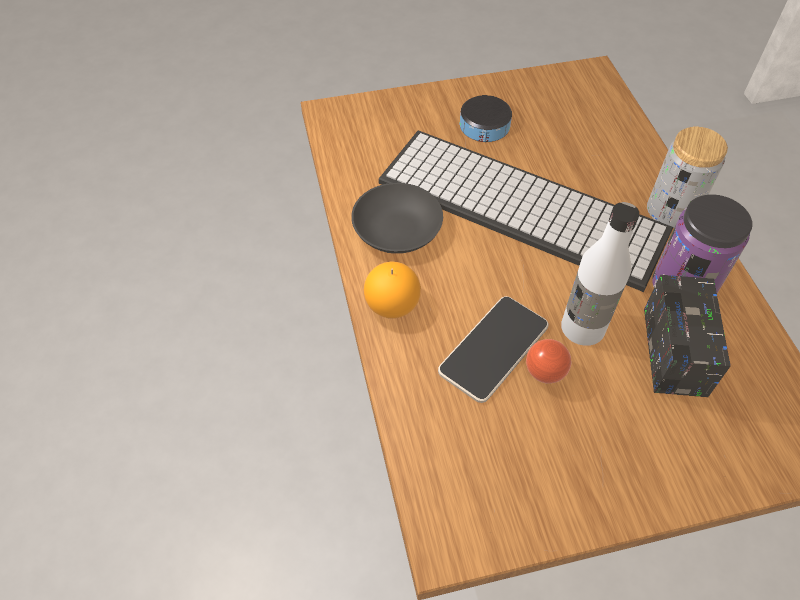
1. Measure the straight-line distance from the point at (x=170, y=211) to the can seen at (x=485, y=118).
113.4cm
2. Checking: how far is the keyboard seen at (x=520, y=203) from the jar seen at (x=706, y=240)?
29.6cm
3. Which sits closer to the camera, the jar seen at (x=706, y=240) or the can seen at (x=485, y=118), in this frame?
the jar
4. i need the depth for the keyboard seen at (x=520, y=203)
111.5cm
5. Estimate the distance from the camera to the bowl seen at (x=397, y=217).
111.1cm
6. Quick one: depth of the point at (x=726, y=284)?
104.3cm
